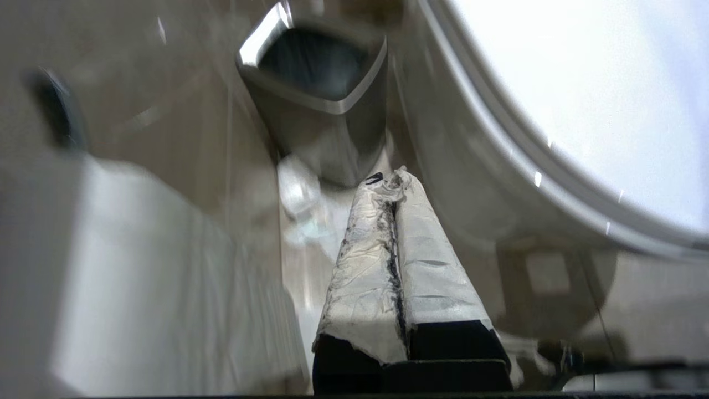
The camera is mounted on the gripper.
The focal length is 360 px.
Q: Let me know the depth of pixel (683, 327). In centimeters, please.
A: 64.7 cm.
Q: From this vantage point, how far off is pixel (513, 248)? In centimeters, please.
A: 71.7 cm.
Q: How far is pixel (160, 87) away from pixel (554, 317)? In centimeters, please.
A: 73.3 cm.
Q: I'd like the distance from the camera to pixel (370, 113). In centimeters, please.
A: 65.7 cm.
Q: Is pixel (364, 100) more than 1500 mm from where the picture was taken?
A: No.
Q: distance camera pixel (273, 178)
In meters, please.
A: 0.820 m.
